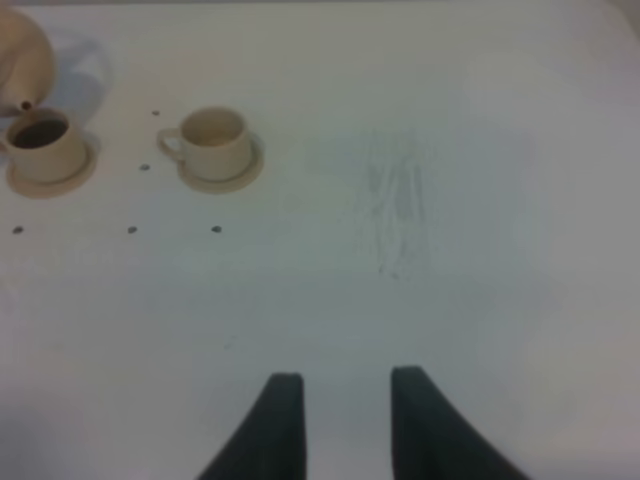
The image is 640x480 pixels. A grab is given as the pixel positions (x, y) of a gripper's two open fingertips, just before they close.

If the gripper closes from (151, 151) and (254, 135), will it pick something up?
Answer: Yes

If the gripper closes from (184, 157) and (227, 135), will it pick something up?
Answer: No

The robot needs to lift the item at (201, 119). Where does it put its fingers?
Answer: [[164, 160], [265, 138]]

